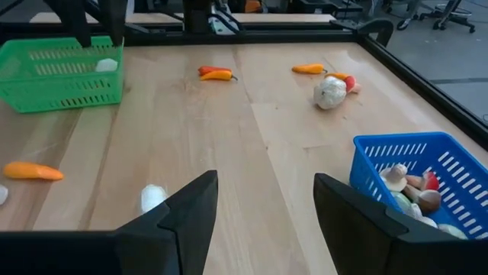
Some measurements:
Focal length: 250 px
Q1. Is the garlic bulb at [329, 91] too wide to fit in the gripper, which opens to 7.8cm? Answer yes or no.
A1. No

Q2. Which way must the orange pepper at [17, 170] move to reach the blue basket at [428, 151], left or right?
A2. Right

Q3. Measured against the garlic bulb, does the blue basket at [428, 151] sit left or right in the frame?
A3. Right

